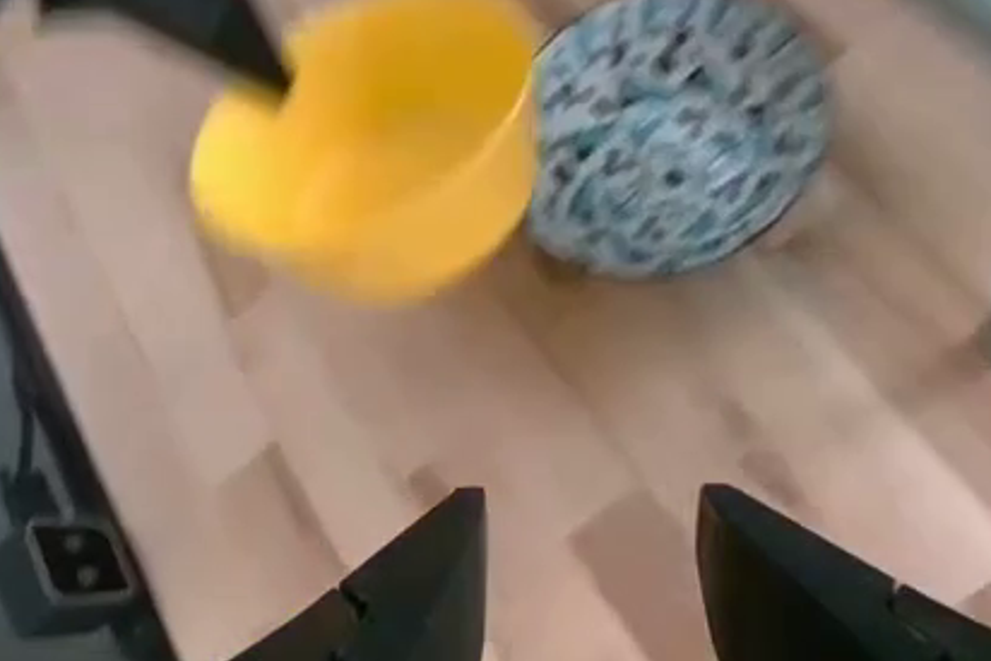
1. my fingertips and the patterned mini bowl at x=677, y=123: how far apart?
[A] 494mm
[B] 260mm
[B]
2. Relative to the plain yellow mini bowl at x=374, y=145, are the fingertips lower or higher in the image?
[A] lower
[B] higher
[A]
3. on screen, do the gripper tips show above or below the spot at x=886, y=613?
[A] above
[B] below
[A]
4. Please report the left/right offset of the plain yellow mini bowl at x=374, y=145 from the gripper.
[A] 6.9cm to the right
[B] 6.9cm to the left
[B]
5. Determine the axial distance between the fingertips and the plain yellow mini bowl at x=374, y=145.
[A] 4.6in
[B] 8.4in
[B]
